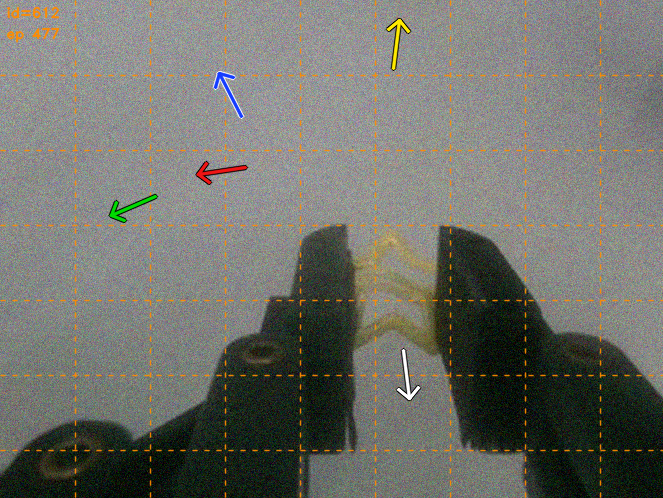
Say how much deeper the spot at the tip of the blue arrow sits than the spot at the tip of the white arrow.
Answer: 0.054 m
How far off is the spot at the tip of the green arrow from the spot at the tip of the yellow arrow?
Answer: 0.183 m
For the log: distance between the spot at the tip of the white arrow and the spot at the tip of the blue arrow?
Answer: 0.157 m
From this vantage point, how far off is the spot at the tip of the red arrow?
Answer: 0.200 m
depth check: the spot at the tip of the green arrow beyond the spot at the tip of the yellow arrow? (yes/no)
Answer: no
